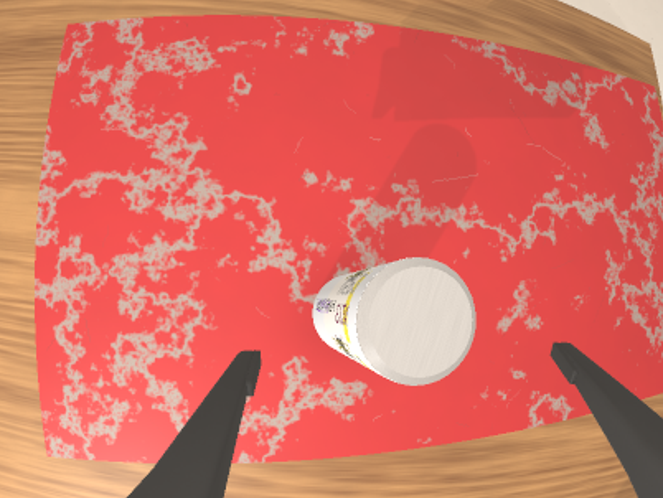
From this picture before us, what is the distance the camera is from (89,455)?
26.3 cm

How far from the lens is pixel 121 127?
0.960ft

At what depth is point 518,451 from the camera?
1.056 feet

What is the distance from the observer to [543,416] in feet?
1.07

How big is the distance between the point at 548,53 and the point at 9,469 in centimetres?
58.4

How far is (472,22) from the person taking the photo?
358 millimetres

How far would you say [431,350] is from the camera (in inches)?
6.93

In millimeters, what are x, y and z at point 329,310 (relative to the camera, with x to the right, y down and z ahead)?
(-1, 33, 238)

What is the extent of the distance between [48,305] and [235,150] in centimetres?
17.2

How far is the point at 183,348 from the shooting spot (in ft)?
0.94

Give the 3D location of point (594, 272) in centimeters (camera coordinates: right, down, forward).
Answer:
(23.1, 2.0, 35.0)

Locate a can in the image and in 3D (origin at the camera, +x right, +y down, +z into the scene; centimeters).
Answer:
(399, 319), at (2.7, 2.8, 17.5)

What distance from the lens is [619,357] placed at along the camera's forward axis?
347 millimetres
